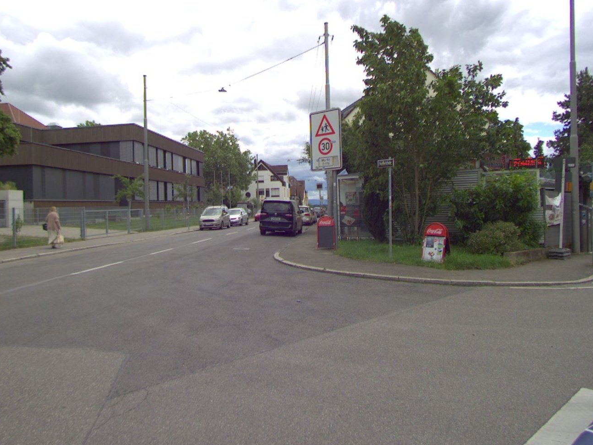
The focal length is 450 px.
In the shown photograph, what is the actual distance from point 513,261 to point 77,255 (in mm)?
12796

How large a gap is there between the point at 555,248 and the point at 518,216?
1606 millimetres

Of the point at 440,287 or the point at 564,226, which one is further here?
the point at 564,226

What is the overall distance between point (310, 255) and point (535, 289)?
5.76 meters

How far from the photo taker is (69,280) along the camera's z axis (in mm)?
8583

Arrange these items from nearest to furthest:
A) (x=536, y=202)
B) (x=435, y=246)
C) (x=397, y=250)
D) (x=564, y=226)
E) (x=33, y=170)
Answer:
(x=435, y=246) → (x=397, y=250) → (x=536, y=202) → (x=564, y=226) → (x=33, y=170)

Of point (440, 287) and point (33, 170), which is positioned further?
point (33, 170)

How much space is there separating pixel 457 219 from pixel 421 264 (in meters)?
4.29

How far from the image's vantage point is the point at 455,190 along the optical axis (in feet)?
54.6

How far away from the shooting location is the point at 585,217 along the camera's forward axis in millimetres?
18100

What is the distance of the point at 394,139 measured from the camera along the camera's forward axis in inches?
552

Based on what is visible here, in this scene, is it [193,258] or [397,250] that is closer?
[193,258]

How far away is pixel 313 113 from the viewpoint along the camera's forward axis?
15.9 m

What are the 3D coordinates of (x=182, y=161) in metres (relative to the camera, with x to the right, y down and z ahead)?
(-16.38, -8.42, 63.36)

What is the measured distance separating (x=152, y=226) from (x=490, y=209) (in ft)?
70.0

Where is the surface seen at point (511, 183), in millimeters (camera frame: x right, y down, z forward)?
(6443, -1173, 14681)

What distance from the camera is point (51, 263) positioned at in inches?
455

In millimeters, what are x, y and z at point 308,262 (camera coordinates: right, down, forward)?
(282, 1019, 12247)

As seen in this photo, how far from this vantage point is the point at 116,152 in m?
46.2

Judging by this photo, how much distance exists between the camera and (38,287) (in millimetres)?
7941

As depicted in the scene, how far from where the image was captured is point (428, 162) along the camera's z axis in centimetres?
1582

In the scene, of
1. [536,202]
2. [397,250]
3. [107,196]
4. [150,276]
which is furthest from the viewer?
[107,196]

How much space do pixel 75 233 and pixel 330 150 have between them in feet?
53.3
